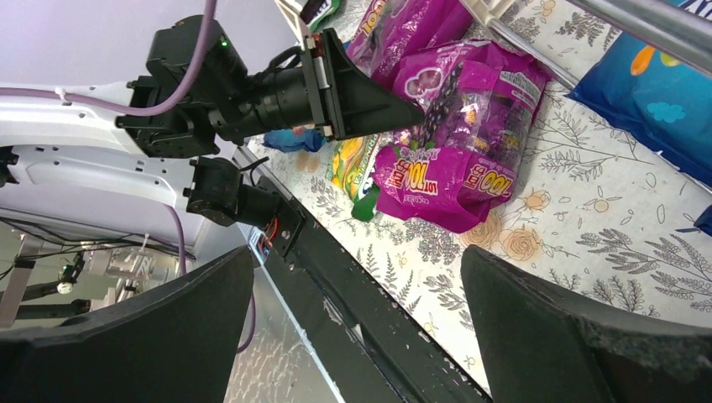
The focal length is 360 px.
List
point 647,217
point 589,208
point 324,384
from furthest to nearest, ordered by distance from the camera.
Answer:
point 324,384 → point 589,208 → point 647,217

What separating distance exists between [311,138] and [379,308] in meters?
0.26

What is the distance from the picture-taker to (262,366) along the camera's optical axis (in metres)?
0.52

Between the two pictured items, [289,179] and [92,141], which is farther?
[289,179]

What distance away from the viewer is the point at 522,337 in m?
0.09

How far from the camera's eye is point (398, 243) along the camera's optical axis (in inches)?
15.71

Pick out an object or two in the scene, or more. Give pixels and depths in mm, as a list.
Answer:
- bag (454, 126): 299 mm
- black base rail (353, 278): 435 mm

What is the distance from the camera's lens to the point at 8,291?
70.2 centimetres

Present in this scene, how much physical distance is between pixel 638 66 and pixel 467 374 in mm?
253

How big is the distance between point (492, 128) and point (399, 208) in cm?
11.5

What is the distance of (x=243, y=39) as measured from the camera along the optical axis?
0.76 m

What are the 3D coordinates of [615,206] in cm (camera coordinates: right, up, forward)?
(18.3, 0.0, 25.6)

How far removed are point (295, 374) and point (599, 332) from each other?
0.46 m

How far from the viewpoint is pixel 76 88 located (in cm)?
36.2

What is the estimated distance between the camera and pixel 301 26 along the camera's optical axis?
1.070 feet

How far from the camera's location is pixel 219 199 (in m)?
0.51

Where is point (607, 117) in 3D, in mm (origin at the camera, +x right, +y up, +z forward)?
(160, 57, 232)

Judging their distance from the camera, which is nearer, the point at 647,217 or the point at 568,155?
the point at 647,217
